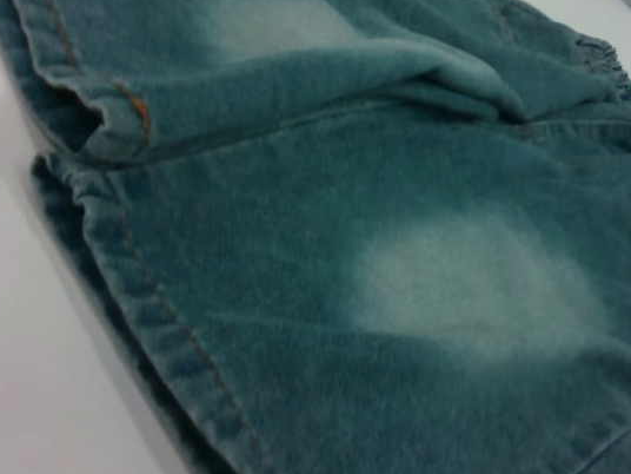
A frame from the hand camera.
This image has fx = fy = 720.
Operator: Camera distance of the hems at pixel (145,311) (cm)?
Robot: It's 21.0 centimetres away.
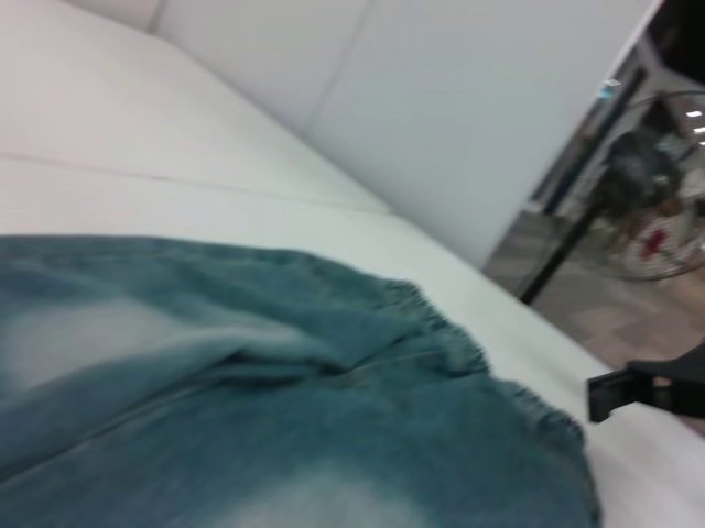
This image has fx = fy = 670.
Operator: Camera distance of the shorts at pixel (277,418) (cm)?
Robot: It's 35.9 centimetres away.
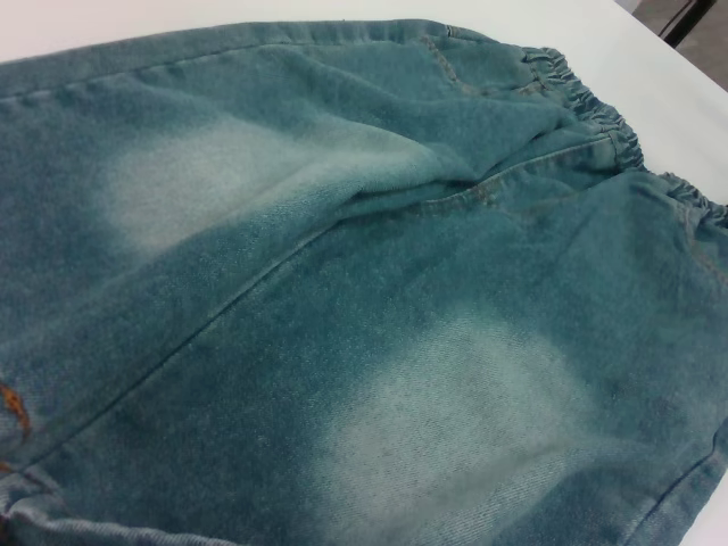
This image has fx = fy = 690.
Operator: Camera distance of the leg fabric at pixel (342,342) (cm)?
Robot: It's 29.1 centimetres away.
